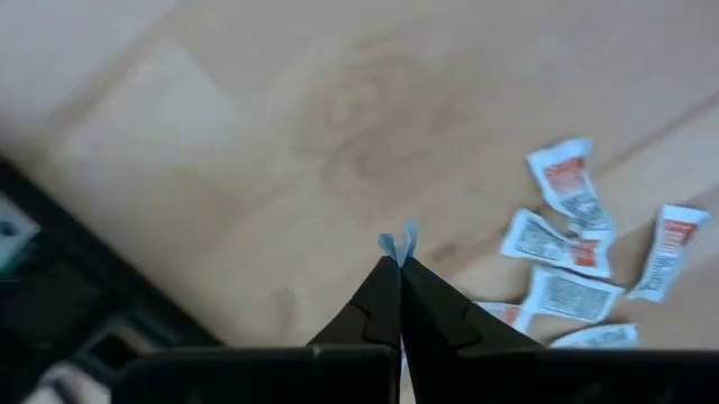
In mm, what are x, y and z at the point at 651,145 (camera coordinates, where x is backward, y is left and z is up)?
(-182, -146, 31)

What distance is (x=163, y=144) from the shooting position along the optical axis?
0.189 meters

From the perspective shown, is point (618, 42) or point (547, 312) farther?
point (547, 312)

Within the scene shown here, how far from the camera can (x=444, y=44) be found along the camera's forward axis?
167 millimetres

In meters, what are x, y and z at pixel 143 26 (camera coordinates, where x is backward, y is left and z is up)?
(-0.167, 0.102, 0.084)

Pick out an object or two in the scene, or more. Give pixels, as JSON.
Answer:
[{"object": "light-blue packet", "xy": [409, 239]}]

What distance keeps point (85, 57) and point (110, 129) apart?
0.035m

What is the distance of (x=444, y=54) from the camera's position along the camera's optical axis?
168 millimetres

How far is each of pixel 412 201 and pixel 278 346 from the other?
13.4 centimetres

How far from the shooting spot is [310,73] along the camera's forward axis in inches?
6.82

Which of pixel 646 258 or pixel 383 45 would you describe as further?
pixel 646 258

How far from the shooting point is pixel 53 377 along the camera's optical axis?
0.767 feet

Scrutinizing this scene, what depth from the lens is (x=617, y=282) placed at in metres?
0.215

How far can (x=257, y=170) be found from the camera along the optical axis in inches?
7.60

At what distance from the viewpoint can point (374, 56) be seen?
0.170 metres

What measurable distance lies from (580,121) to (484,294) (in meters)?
0.110

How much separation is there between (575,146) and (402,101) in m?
0.091
